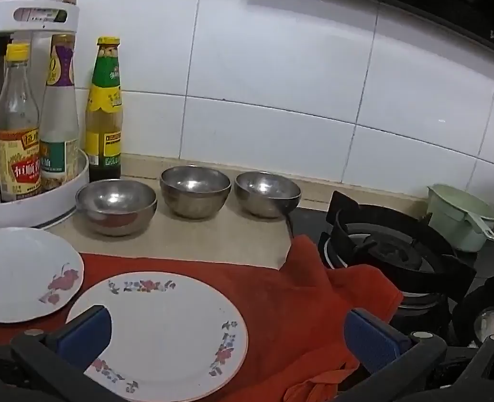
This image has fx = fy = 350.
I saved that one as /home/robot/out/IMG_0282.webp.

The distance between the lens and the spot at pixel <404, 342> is 9.1 cm.
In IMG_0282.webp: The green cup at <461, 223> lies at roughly 57.4 cm from the camera.
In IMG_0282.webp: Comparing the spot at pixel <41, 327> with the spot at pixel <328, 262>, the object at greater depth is the spot at pixel <328, 262>.
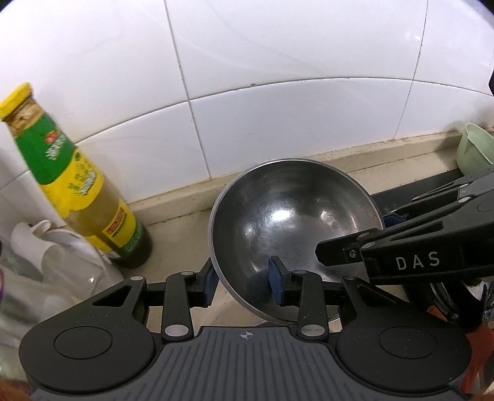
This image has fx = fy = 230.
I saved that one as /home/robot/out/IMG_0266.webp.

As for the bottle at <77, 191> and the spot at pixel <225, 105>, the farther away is the spot at pixel <225, 105>.
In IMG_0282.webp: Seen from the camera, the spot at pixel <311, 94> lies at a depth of 65.1 cm.
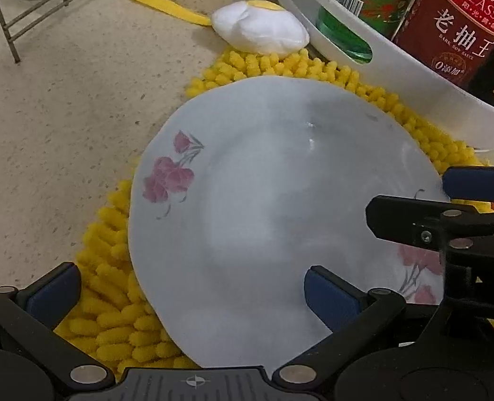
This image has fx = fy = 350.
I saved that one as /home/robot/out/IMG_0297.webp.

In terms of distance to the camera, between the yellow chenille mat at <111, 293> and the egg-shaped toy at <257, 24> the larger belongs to the egg-shaped toy.
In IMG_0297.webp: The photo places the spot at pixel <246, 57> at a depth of 22.2 cm.
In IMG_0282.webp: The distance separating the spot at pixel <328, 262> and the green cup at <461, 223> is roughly 29.5 cm.
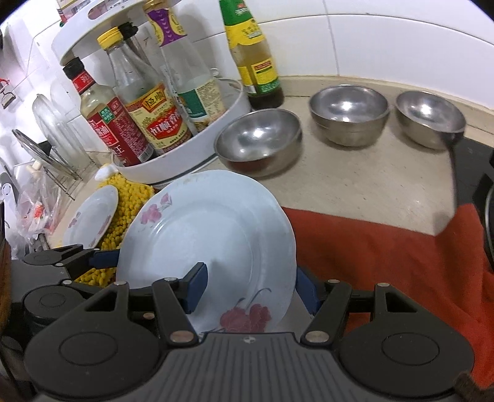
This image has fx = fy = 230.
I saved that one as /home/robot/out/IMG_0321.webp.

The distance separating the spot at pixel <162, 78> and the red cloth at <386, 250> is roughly 34.9 cm.
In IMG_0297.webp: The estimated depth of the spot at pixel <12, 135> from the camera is 18.6 cm.
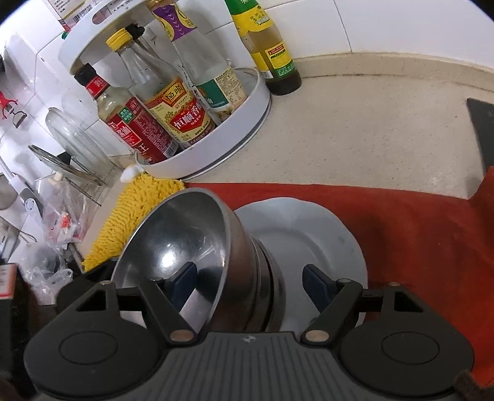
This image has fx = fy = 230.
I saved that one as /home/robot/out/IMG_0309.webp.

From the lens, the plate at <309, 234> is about 19.7 cm away.
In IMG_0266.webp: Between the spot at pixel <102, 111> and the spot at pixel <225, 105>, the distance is 13.6 cm.
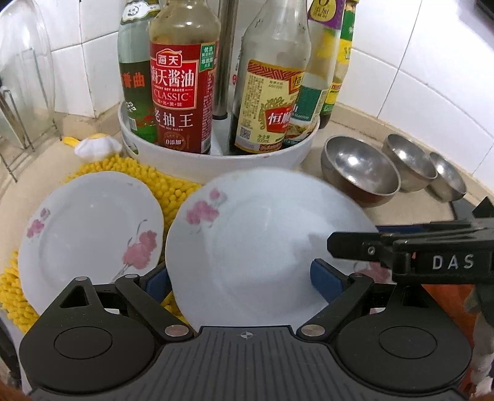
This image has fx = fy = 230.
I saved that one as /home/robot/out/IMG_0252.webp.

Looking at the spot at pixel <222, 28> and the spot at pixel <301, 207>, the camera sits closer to the spot at pixel <301, 207>.
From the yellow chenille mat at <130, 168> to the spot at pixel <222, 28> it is 21.3 cm.
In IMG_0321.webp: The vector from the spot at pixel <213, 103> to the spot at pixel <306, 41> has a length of 21.7 cm.
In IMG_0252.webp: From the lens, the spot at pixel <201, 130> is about 22.5 cm away.
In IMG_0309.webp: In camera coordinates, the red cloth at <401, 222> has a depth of 18.0 cm.
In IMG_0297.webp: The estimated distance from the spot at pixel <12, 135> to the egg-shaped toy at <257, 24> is 17.3 cm.
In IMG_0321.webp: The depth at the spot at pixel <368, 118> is 27.1 cm.
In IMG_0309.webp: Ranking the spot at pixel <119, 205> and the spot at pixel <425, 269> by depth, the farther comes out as the spot at pixel <119, 205>.
